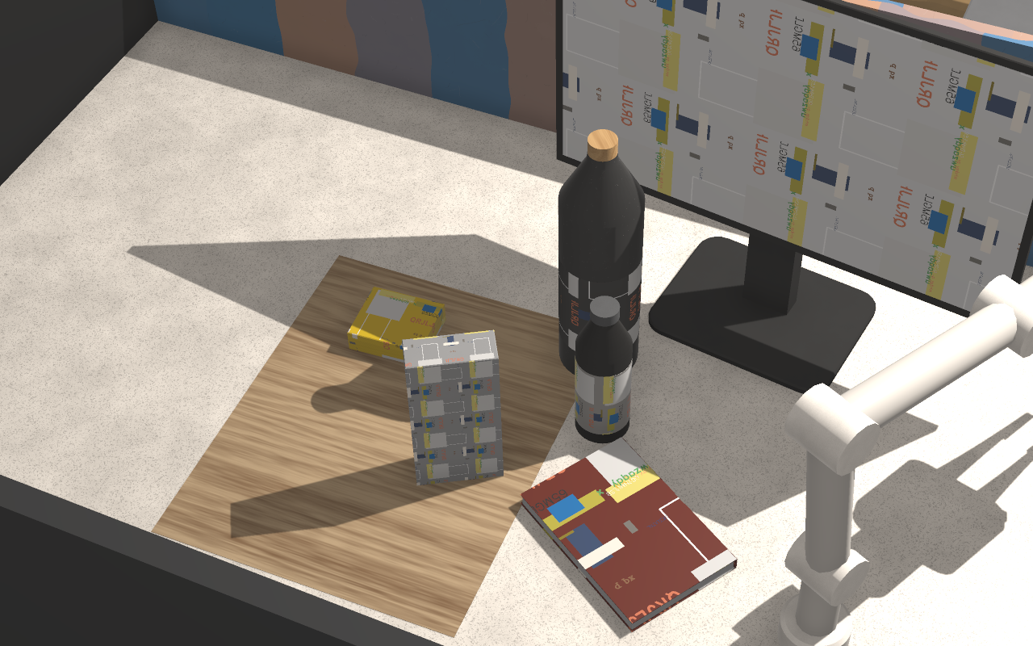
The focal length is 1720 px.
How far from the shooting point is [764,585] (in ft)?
5.58

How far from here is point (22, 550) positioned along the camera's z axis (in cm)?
108.1

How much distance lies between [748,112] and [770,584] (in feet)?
1.55

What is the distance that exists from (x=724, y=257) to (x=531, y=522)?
43.1cm

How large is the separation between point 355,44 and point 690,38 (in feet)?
2.04

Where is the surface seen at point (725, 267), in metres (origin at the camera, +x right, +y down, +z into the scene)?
(0.240, -0.064, 1.986)

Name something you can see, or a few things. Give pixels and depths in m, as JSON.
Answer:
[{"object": "bottle", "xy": [603, 374], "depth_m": 1.745}]

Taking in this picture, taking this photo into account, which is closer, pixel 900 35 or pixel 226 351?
pixel 900 35

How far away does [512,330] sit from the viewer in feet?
6.36

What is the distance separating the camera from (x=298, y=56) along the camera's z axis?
7.459 ft

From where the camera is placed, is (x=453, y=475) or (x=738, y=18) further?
(x=453, y=475)

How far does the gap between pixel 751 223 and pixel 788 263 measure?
0.07 meters

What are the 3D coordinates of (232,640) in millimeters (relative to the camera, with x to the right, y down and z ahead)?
(-171, 192, 1042)

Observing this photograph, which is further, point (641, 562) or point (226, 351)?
point (226, 351)

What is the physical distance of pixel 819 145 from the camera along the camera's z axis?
5.670 ft

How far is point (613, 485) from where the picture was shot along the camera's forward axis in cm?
176.8

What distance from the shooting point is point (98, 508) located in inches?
70.21

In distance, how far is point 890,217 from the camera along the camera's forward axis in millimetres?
1740
